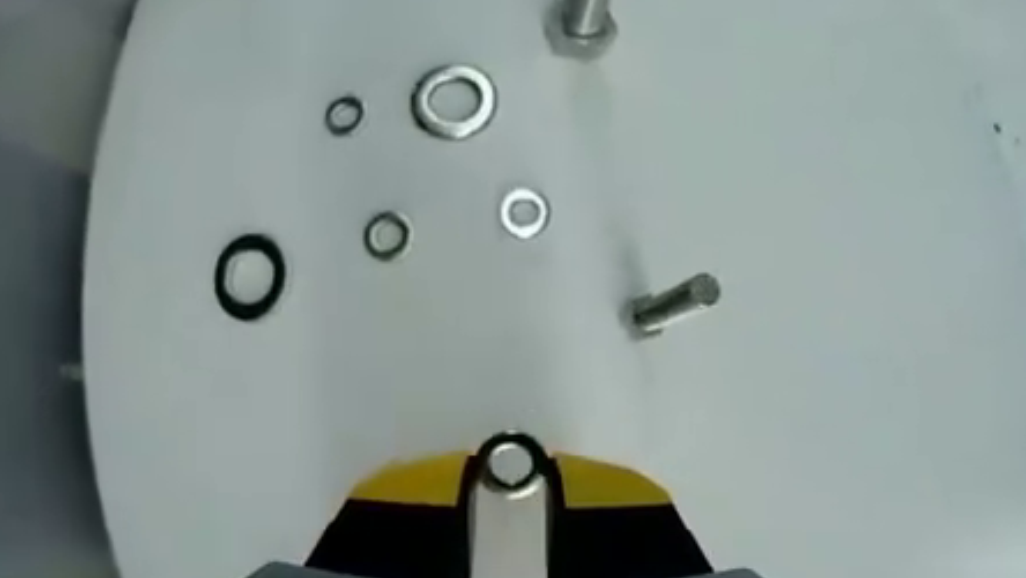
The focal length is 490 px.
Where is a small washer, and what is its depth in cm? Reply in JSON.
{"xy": [456, 130], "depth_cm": 19.7}
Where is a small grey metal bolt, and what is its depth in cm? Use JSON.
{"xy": [650, 313], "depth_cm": 16.0}
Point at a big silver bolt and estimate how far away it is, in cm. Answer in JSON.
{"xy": [578, 24], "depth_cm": 19.4}
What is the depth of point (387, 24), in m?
0.21
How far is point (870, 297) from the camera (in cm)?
18.0
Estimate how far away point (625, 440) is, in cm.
16.7
